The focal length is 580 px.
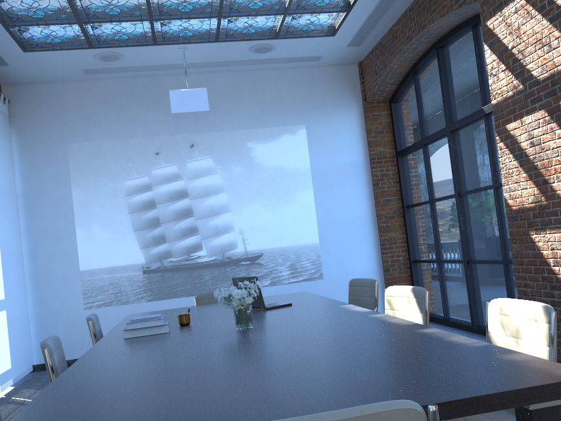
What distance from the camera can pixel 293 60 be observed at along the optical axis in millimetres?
8534

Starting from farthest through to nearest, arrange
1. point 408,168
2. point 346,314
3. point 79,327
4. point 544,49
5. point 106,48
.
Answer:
point 408,168
point 79,327
point 106,48
point 544,49
point 346,314

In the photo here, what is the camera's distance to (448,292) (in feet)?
25.6

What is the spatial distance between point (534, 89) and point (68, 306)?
6.52m

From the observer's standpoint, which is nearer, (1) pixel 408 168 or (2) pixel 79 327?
(2) pixel 79 327

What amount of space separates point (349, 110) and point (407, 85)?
39.2 inches

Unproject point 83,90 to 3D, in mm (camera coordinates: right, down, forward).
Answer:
(-2819, -1714, 8432)

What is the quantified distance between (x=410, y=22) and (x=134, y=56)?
11.6 feet

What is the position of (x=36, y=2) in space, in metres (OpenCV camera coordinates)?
(-2.44, -2.08, 5.93)

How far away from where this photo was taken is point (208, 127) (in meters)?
8.66

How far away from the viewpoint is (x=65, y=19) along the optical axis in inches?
252

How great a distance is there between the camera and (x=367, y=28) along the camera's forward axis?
759 cm

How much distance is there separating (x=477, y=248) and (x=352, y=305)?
10.4 ft

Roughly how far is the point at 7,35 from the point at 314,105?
168 inches

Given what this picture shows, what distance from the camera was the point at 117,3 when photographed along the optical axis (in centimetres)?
615

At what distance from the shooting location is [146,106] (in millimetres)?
8553

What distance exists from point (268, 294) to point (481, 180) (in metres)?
3.53

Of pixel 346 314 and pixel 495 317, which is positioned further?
pixel 346 314

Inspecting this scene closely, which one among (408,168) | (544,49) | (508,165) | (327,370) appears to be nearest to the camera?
(327,370)

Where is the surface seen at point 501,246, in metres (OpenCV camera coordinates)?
(2.39, 0.39, 6.25)

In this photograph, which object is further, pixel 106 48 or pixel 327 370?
pixel 106 48

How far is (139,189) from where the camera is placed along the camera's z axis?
8.44m

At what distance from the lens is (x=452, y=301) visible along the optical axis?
769 cm
